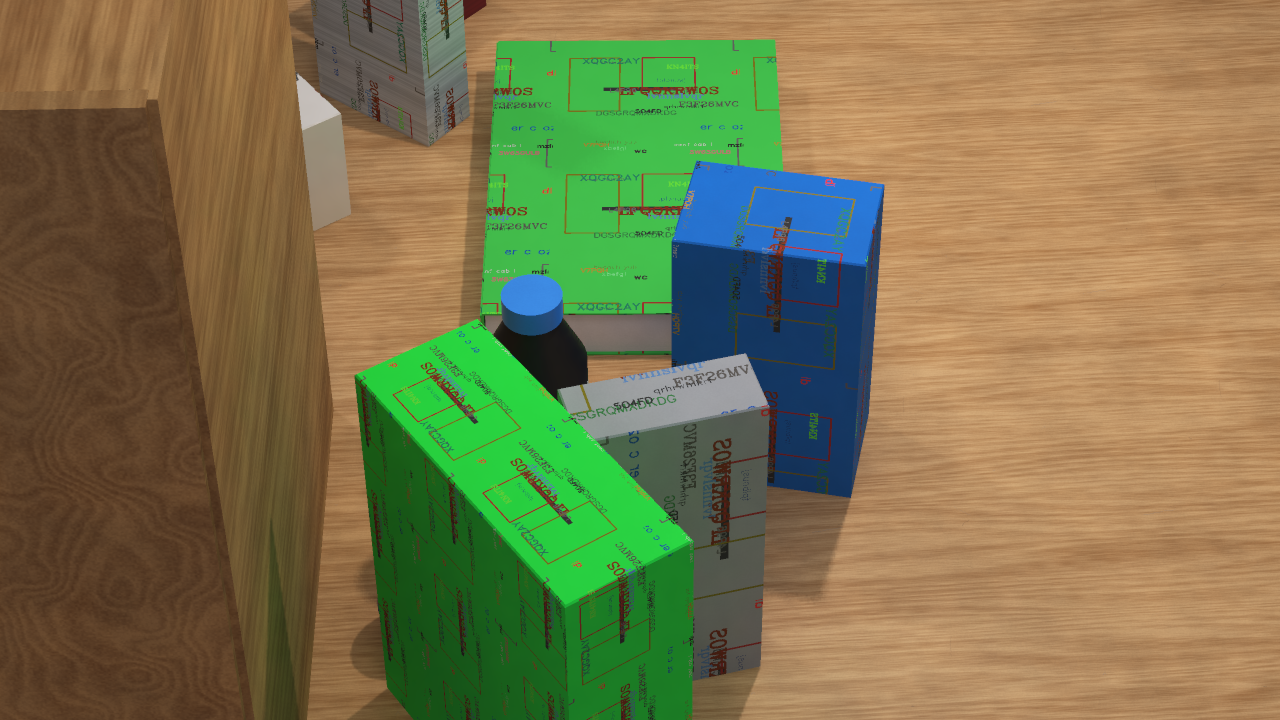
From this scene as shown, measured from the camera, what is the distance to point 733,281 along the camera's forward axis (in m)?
1.357

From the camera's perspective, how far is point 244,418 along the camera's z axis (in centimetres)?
112.9

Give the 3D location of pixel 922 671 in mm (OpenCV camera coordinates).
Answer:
(137, 152, 1356)

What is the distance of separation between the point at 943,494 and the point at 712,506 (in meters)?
0.212

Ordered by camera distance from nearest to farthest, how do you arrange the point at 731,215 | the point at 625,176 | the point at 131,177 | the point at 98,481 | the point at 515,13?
the point at 131,177 → the point at 98,481 → the point at 731,215 → the point at 625,176 → the point at 515,13

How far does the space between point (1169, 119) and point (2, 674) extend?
2.768 feet

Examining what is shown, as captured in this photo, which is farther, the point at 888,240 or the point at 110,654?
the point at 888,240

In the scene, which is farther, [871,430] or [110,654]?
[871,430]

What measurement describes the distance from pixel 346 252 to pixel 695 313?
289 mm

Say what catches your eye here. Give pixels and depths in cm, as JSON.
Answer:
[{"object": "box", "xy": [785, 306], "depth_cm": 136.1}]

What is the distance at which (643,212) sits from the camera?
1.563 metres

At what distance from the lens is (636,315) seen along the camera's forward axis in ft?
4.940

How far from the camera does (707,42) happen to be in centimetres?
167.9

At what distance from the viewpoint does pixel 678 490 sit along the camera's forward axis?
125.9 cm

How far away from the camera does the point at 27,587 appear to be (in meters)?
1.079

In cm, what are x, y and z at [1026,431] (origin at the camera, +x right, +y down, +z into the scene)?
(20.5, 3.8, 147.7)

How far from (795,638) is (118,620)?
1.306 feet

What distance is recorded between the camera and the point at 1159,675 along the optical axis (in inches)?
53.29
